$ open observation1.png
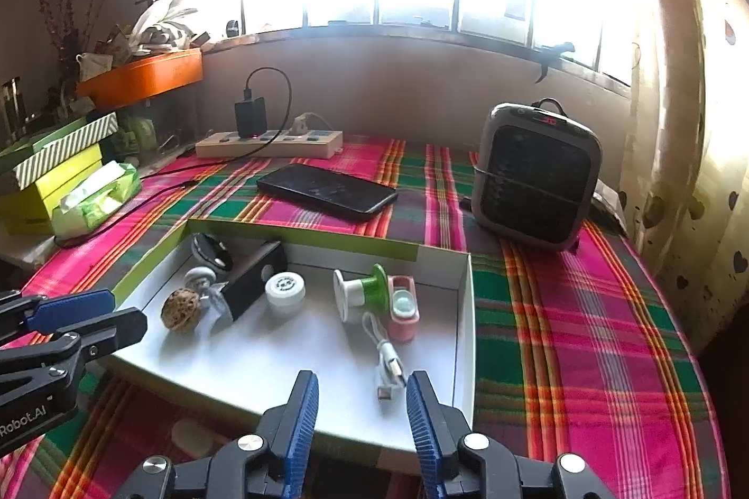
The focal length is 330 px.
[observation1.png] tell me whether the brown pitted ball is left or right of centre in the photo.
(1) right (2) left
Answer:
2
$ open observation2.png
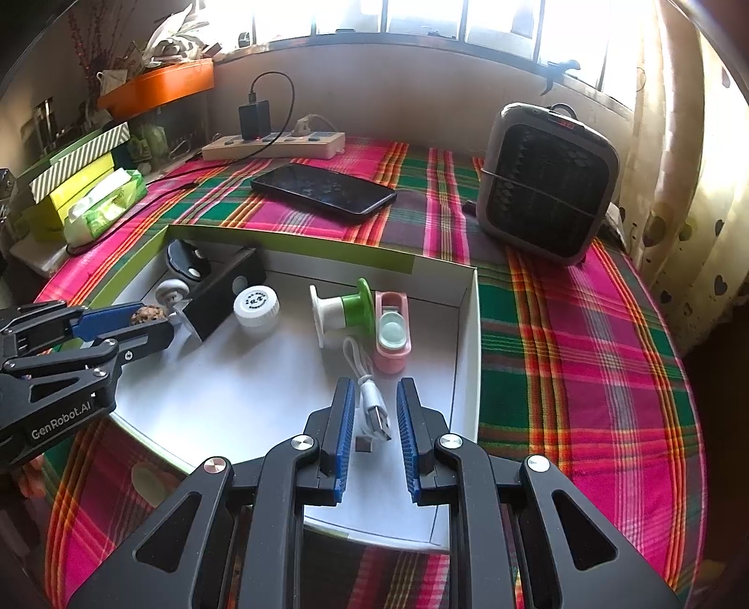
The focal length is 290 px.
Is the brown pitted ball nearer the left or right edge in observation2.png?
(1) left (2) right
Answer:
1
